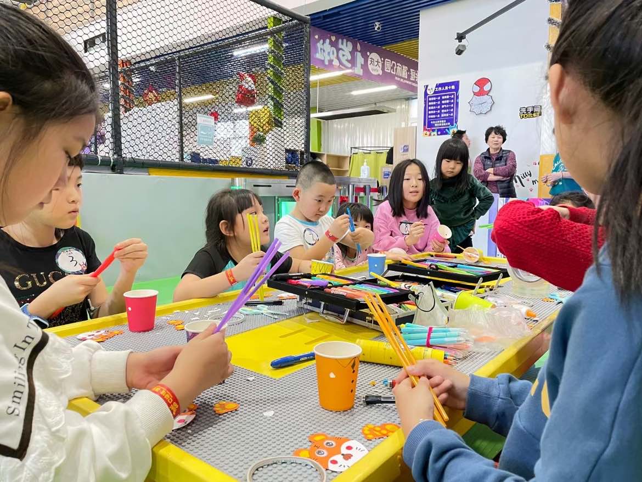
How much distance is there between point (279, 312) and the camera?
1166mm

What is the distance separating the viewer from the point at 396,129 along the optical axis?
543cm

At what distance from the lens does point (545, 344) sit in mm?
1060

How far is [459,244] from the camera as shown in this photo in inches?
123

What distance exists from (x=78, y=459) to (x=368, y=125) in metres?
10.3

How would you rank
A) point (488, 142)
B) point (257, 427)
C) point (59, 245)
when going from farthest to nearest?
1. point (488, 142)
2. point (59, 245)
3. point (257, 427)

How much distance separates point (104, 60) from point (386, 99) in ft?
26.5

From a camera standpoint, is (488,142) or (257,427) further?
(488,142)

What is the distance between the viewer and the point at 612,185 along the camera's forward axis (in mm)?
380

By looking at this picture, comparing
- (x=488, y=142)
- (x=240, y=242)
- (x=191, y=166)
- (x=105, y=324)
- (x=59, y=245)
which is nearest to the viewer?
(x=105, y=324)

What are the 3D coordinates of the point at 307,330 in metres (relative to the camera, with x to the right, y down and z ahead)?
(-0.03, 0.21, 1.04)

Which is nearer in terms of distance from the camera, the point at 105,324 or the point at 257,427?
the point at 257,427

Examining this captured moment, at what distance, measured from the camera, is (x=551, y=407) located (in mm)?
442

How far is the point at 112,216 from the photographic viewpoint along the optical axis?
2150 millimetres

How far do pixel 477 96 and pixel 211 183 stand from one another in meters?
3.12

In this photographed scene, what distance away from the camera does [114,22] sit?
6.40 feet

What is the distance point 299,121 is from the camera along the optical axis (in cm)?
293

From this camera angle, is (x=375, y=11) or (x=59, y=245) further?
(x=375, y=11)

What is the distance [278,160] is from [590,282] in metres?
2.60

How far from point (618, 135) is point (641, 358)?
7.6 inches

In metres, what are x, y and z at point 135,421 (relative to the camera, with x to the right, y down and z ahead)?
(-0.23, 0.23, 0.56)

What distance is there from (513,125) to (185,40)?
3132mm

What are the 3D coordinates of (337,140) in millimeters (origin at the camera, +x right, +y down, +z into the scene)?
(398, -2478, 10906)
